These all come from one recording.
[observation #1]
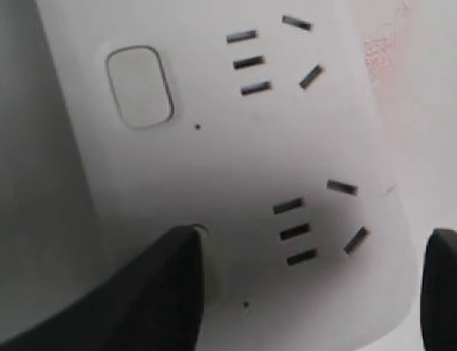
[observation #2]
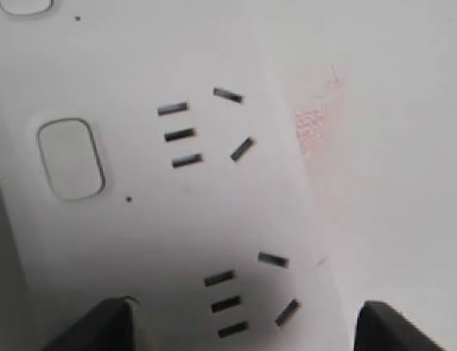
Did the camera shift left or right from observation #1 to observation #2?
Right.
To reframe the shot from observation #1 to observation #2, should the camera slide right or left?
Right.
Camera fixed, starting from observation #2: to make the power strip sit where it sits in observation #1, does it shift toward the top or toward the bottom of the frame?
Toward the top.
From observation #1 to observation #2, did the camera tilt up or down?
Up.
